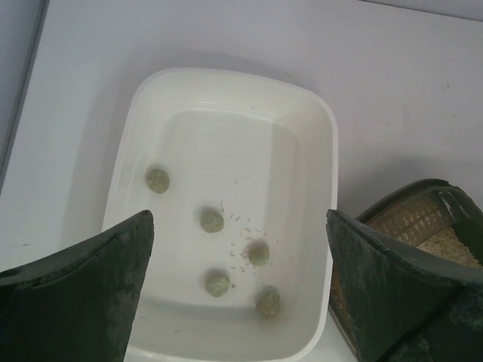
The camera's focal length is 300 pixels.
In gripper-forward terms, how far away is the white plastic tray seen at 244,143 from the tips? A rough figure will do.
approx. 10 in
